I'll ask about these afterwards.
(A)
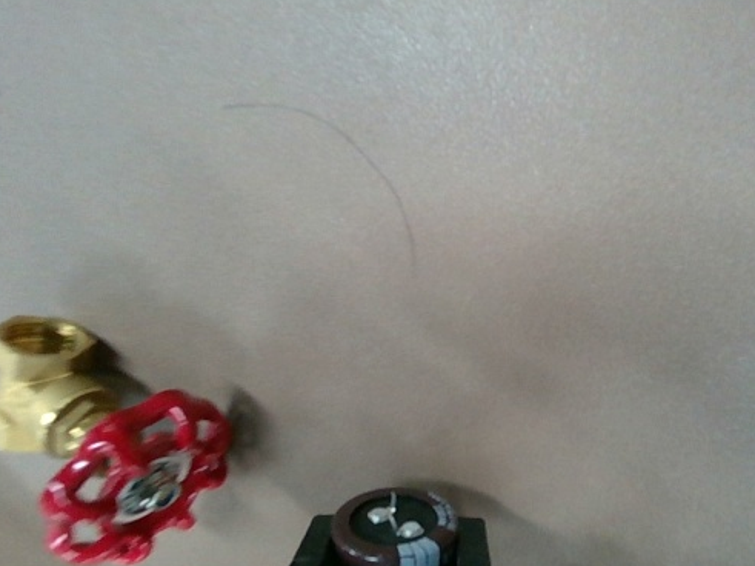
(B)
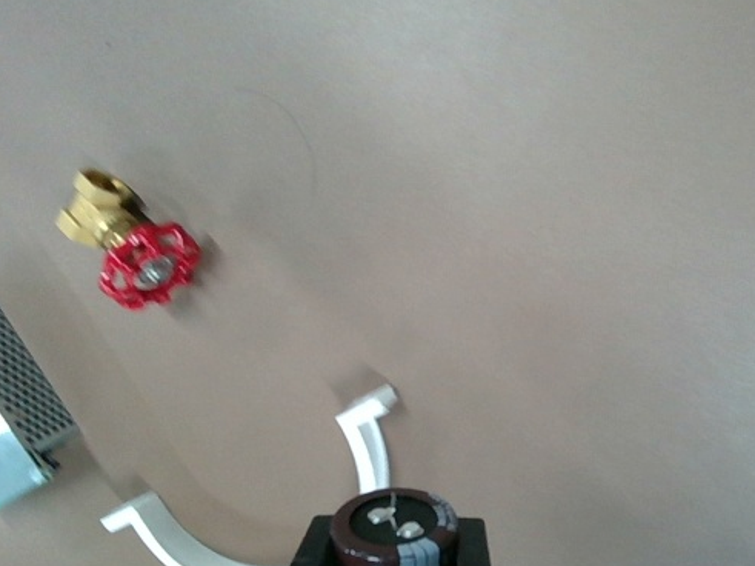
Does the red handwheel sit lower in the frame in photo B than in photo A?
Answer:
No
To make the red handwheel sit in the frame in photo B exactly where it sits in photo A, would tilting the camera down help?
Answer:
No
